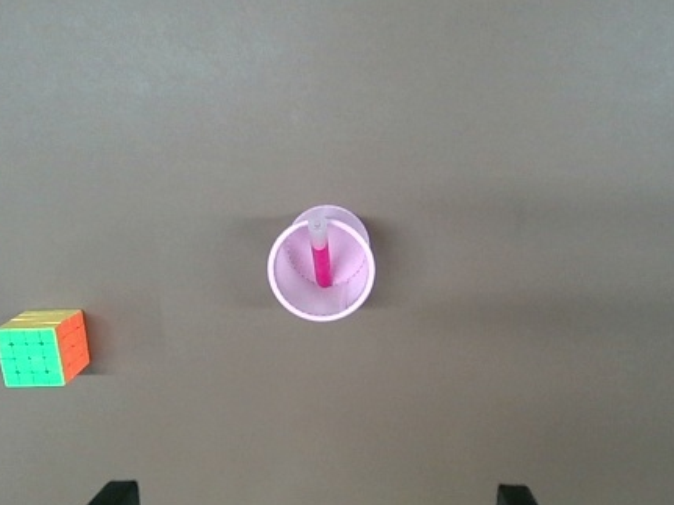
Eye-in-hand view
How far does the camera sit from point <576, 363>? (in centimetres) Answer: Around 62.1 centimetres.
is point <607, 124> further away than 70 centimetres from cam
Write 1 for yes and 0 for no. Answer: 0
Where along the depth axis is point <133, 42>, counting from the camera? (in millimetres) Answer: Roughly 573 millimetres.
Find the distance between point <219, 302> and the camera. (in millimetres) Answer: Approximately 622 millimetres.
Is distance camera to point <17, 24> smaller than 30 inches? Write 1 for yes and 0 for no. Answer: 1
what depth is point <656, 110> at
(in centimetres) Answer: Close to 56.6 centimetres.
